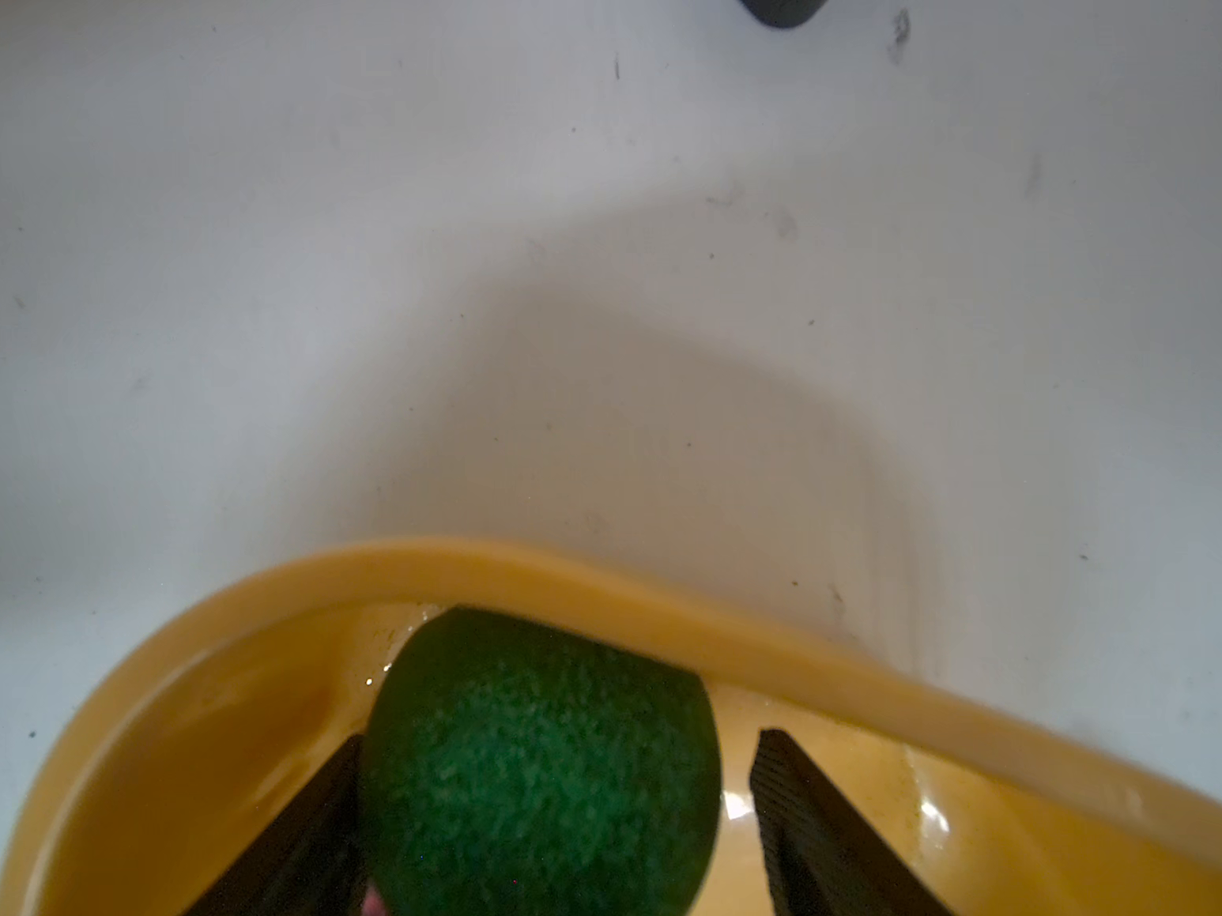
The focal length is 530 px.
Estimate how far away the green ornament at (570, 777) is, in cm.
8.2
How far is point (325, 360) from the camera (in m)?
0.12
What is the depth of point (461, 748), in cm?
7.7
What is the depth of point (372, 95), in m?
0.12
